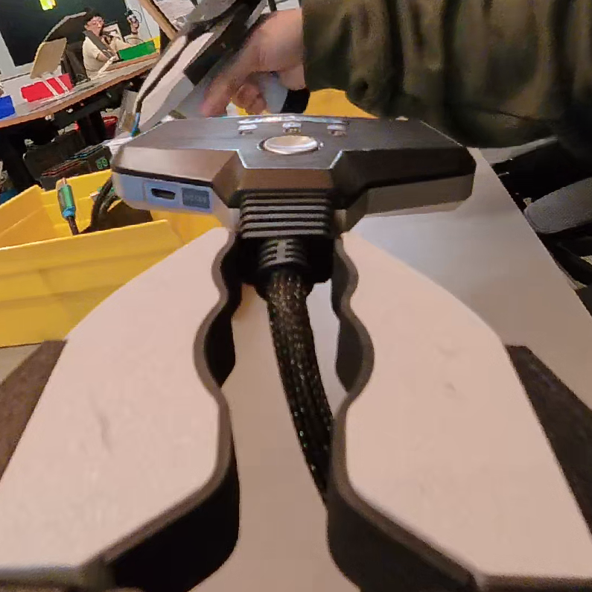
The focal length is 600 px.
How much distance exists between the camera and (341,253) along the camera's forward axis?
0.382ft

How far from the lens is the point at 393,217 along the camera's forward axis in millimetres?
606

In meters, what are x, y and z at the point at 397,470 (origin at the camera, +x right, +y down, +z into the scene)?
(0.012, 0.021, 0.074)

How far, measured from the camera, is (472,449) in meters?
0.077

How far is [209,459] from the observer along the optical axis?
0.075 metres

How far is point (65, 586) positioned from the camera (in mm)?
61

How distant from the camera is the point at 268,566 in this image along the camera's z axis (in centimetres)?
28.1

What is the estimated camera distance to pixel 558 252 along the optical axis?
560 millimetres

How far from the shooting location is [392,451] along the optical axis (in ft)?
0.251

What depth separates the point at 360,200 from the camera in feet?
0.493
